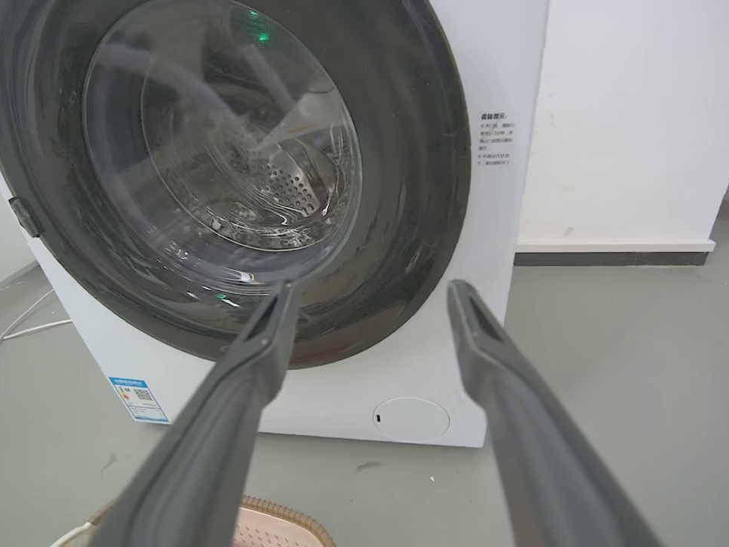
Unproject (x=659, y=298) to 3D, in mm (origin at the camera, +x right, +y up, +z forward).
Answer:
(724, -61, 905)

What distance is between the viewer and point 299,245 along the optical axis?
0.48 meters

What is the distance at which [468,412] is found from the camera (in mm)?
548

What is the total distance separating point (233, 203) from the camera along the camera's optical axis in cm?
49.0

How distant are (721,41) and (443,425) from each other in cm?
97.2

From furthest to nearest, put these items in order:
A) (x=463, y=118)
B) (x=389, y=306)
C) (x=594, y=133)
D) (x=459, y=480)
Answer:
(x=594, y=133)
(x=459, y=480)
(x=389, y=306)
(x=463, y=118)

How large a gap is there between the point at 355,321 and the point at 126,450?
1.851ft

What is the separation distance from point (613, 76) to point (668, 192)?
0.34 metres

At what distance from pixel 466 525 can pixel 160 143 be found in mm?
646

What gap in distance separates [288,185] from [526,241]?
2.635ft

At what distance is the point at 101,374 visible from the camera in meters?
0.86

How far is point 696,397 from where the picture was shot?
655mm

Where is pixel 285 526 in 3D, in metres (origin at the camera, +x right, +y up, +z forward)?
(-0.087, -0.277, 0.408)

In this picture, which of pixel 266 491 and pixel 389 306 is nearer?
pixel 389 306

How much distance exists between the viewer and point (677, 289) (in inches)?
36.35

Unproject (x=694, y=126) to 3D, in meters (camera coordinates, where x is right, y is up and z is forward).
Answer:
(0.762, 0.340, 0.835)

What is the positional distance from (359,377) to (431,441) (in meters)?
0.17

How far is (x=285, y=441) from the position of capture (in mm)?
670

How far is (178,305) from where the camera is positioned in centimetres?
48.1

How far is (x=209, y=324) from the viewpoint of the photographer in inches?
18.96

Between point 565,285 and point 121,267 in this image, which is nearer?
point 121,267

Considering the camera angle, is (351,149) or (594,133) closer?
(351,149)

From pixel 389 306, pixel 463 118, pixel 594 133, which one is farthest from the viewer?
pixel 594 133
